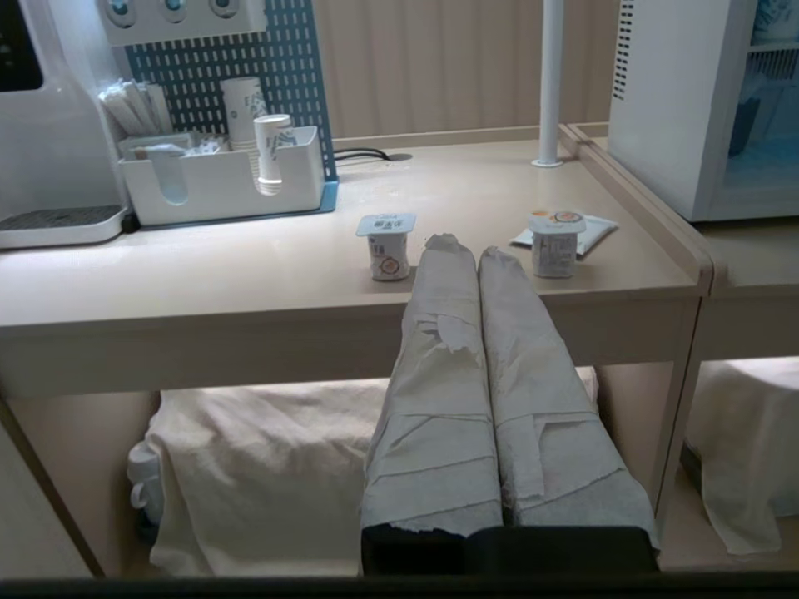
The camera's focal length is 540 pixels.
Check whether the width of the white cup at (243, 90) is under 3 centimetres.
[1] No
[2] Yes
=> [1] No
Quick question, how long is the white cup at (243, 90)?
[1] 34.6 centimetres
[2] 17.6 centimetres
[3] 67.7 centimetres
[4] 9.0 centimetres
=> [4] 9.0 centimetres
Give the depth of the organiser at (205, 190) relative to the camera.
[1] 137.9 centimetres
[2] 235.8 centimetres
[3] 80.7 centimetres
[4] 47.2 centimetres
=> [3] 80.7 centimetres
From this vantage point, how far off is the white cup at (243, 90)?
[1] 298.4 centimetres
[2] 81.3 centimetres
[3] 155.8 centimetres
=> [2] 81.3 centimetres
